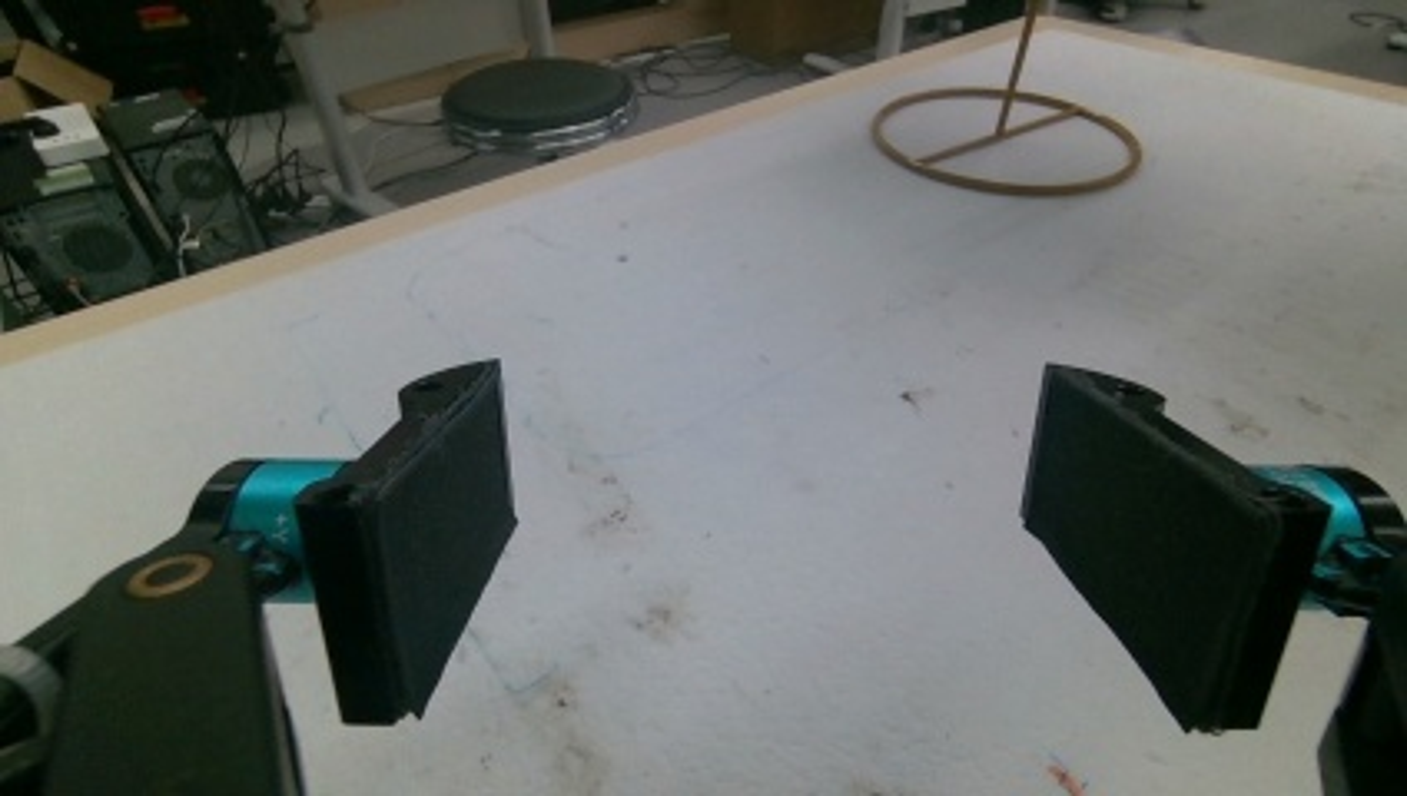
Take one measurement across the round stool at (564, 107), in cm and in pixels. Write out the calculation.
Actual size ≈ 30.6 cm
Edge pixels: (443, 107), (635, 107)
Size in the image = 635 − 443 = 192 px
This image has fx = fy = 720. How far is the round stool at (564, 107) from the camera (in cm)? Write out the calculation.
Depth = focal length × actual size ÷ size in the image = 720 × 30.6 ÷ 192 = 114.8 cm
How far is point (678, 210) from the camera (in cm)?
39.0
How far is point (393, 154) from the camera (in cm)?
212.1
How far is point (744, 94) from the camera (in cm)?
235.1
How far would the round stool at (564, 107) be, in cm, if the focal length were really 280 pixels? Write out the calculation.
Depth = focal length × actual size ÷ size in the image = 280 × 30.6 ÷ 192 = 44.6 cm
